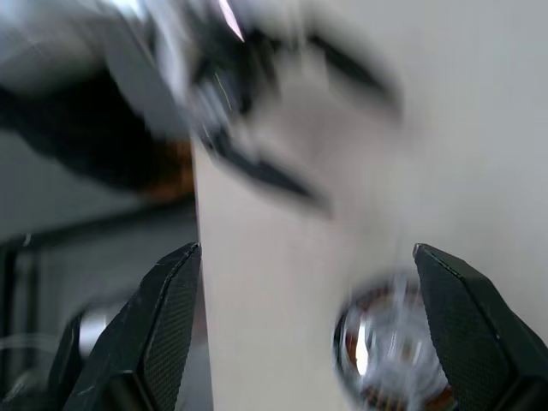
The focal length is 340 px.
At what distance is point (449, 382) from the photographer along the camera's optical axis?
0.081 metres

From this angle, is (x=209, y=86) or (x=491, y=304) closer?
(x=491, y=304)

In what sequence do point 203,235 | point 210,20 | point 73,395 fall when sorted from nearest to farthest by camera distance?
point 73,395 < point 210,20 < point 203,235

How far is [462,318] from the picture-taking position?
0.250 ft

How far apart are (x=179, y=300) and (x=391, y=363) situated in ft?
0.582

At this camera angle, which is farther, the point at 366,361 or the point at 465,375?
the point at 366,361

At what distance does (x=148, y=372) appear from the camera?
6.2 cm

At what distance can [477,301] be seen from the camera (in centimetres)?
7.3

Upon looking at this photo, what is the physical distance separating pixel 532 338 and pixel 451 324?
1.7 cm

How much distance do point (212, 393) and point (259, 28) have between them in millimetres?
240

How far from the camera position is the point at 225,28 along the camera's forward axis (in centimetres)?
17.6

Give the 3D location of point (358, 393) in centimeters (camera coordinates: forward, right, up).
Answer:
(20.7, 5.5, -11.5)

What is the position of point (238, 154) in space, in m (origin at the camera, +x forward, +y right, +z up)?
(0.187, -0.016, 0.028)

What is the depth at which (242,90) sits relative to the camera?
0.192 metres

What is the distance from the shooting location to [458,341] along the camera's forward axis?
0.078m

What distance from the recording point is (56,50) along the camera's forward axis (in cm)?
25.9

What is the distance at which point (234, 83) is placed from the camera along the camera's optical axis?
18.8cm

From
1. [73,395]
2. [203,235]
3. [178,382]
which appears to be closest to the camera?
[73,395]

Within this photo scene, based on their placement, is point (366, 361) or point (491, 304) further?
point (366, 361)

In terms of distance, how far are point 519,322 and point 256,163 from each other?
0.458ft

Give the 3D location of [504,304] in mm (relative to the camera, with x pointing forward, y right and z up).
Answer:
(73, 51, -21)
